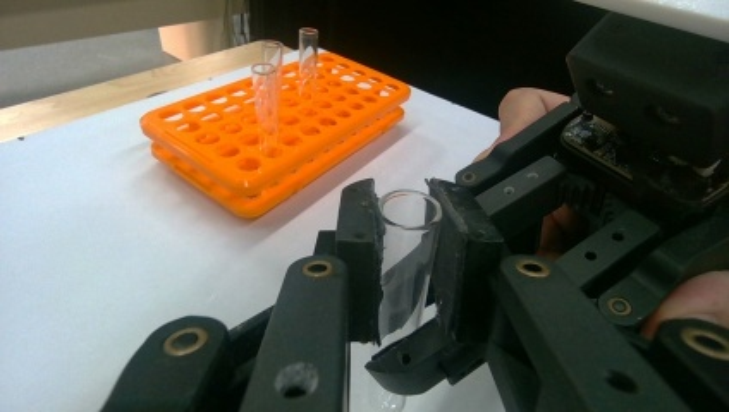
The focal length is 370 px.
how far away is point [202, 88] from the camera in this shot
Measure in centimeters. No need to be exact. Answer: About 44 centimeters.
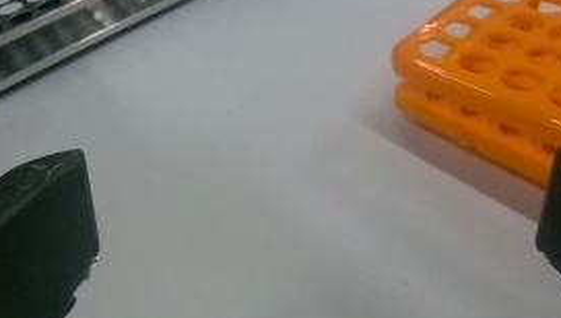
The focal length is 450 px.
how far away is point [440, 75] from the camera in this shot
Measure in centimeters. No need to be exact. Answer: About 22 centimeters.
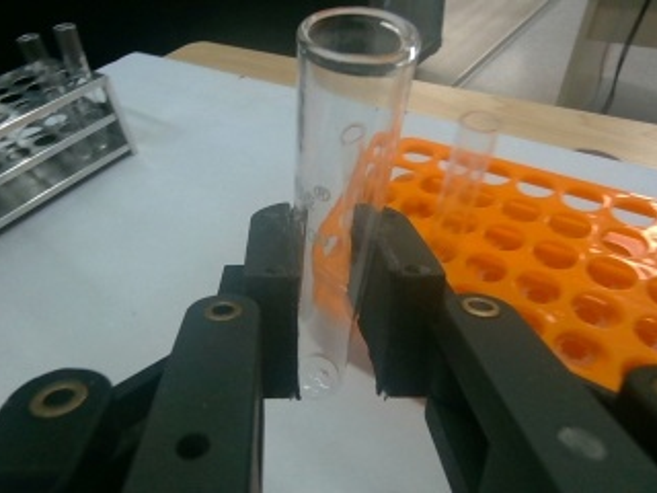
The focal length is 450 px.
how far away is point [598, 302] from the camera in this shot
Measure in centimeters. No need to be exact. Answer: About 19 centimeters.
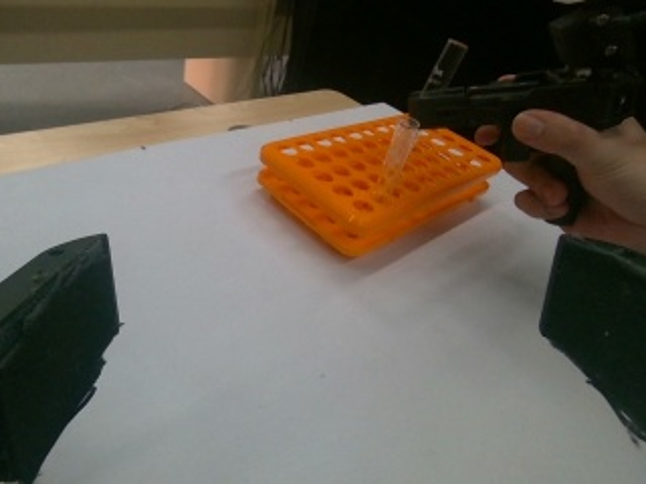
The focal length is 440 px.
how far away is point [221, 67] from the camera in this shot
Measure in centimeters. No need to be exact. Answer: About 200 centimeters.
